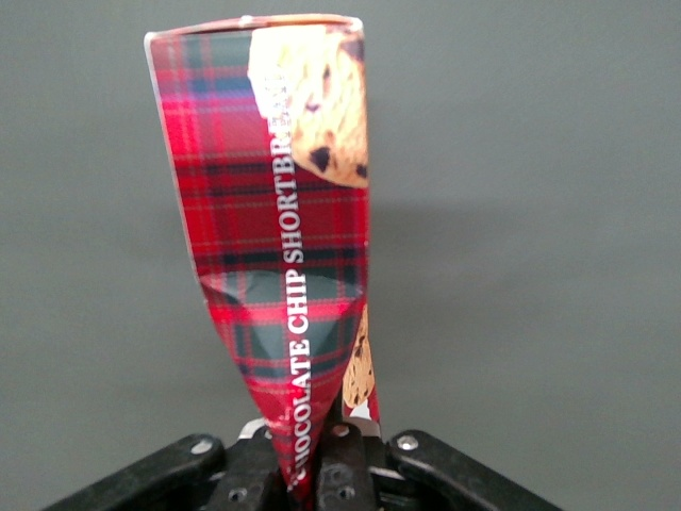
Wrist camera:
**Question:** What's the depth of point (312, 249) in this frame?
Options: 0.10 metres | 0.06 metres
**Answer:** 0.10 metres

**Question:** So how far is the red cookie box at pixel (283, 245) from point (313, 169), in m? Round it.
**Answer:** 0.02 metres

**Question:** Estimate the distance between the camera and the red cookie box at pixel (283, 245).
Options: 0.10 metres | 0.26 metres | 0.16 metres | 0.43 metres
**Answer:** 0.10 metres

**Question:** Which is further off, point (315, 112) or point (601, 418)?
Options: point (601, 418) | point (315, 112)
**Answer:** point (601, 418)

